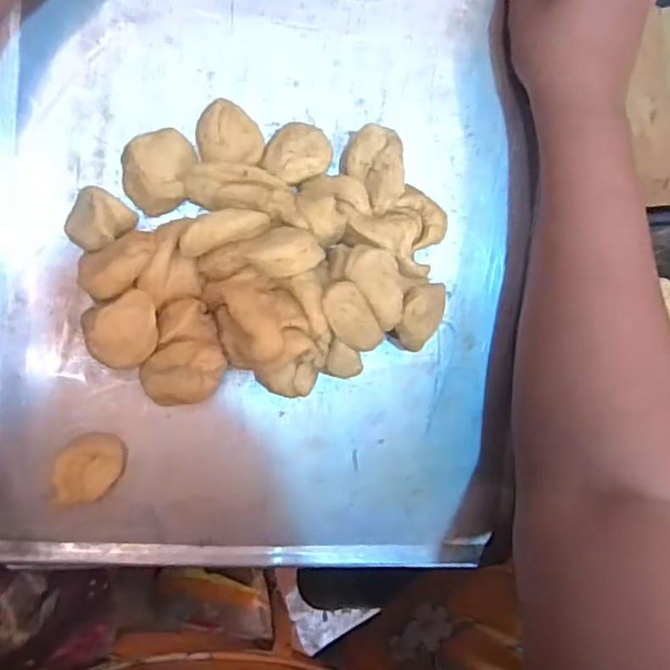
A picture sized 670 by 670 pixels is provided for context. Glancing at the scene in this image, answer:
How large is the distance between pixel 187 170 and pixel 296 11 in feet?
0.37

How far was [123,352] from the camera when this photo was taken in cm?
32.3

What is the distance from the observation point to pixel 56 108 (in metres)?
0.33

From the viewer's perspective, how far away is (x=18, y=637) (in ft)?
1.24

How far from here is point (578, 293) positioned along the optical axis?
331mm

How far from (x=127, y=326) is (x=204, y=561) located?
0.15 m

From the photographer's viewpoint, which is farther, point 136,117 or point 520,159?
point 520,159

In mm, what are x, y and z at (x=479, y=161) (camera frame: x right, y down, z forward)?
(89, -107, 388)

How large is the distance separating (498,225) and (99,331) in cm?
24.5

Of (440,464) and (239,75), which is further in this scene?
(440,464)

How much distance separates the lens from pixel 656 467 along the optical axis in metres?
0.30

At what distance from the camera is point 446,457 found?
403 mm

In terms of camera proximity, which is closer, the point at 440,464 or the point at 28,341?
the point at 28,341

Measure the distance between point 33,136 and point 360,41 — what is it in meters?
0.19

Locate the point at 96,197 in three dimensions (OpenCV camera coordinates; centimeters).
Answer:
(-12.2, -7.0, 32.0)

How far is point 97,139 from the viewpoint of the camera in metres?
0.34

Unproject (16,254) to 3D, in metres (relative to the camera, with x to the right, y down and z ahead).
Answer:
(-0.171, -0.043, 0.339)

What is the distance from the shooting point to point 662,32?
80.4 cm

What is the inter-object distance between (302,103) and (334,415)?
186mm

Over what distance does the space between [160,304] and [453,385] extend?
0.19 m

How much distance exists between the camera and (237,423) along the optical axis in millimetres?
371
